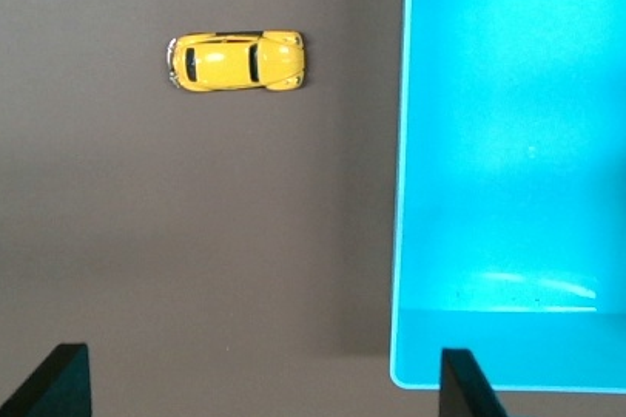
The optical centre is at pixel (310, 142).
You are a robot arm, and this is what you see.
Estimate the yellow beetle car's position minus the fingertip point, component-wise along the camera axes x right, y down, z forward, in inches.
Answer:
(-2.8, -4.8, 11.9)
